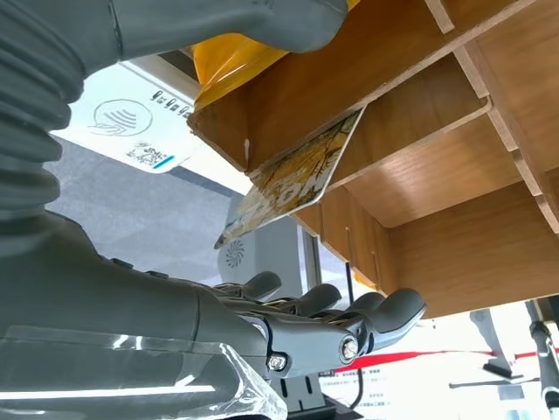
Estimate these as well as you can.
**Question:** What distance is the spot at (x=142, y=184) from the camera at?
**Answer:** ~1938 mm

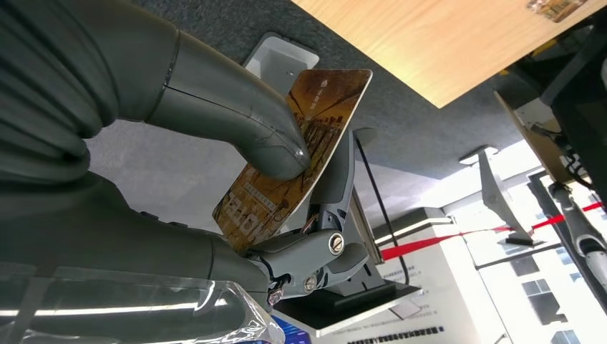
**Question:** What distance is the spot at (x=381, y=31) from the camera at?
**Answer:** ~335 mm

